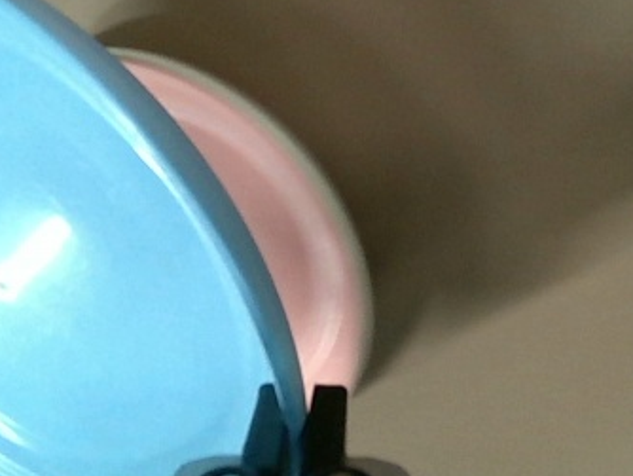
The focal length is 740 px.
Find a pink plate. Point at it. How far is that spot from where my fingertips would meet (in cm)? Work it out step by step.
Where the fingertips would meet: pixel (307, 431), depth ≈ 16.4 cm
Pink plate: pixel (281, 194), depth ≈ 27.8 cm
Ahead = object depth - fingertip depth = 27.8 - 16.4 = 11.4 cm
Right of the fingertips ≈ -1.7 cm
Down from the fingertips ≈ -4.8 cm
Distance = √(ahead² + right² + down²) = √(11.4² + (-1.7)² + (-4.8)²) = 12.5 cm
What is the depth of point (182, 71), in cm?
28.5
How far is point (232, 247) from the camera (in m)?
0.134
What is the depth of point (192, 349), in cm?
17.0
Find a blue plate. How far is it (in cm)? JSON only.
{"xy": [12, 302], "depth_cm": 18.5}
